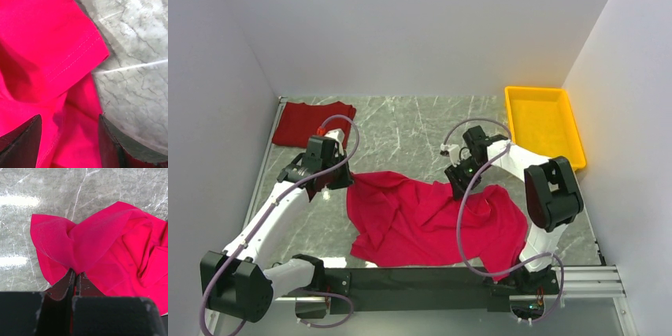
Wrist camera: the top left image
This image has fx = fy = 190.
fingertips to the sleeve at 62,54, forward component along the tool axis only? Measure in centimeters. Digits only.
3.9
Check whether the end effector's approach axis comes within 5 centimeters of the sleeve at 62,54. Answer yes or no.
yes
